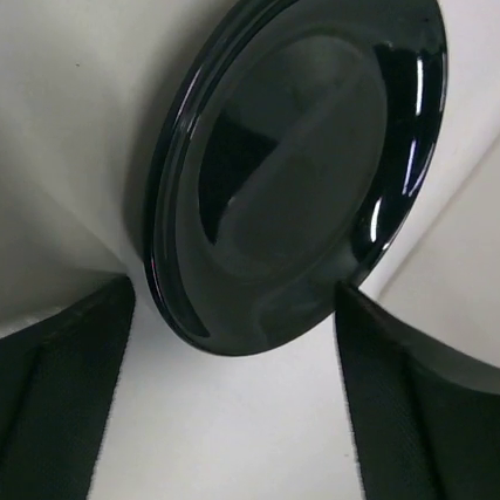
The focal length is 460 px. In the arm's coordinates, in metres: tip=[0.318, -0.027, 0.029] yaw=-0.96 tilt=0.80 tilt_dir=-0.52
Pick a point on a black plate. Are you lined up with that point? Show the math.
Black plate: at (296, 146)
Going straight down, the gripper lands at: (210, 271)
Offset right in the picture ≈ 0.039 m
Offset up in the picture ≈ 0.034 m
Picture right, in the arm's axes = (cos(yaw), sin(yaw)) = (cos(-0.96), sin(-0.96)) = (0.574, -0.819)
Picture up, in the arm's axes = (-sin(yaw), cos(yaw)) = (0.819, 0.574)
Move = offset right × picture right + offset up × picture up = 0.039 × (0.574, -0.819) + 0.034 × (0.819, 0.574) = (0.050, -0.012) m
New position = tip + move = (0.318, -0.027) + (0.050, -0.012) = (0.368, -0.039) m
Distance to move = √(0.050² + (-0.012)²) = 0.051 m
Lined up (within 0.02 m)? 0.051 ≥ 0.02, so no
